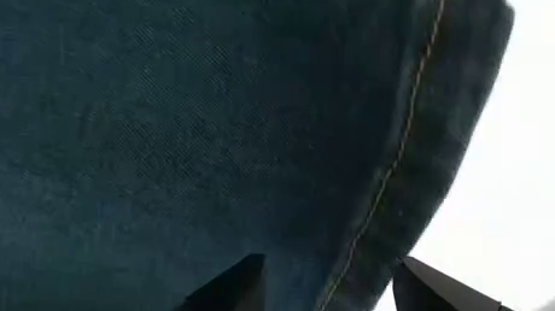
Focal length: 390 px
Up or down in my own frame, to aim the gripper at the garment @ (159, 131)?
Move the gripper up.
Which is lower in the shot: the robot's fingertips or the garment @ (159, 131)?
In the shot, the robot's fingertips appear lower than the garment @ (159, 131).
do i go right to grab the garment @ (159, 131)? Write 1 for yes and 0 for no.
0
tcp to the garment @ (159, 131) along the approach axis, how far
Still 24 millimeters.
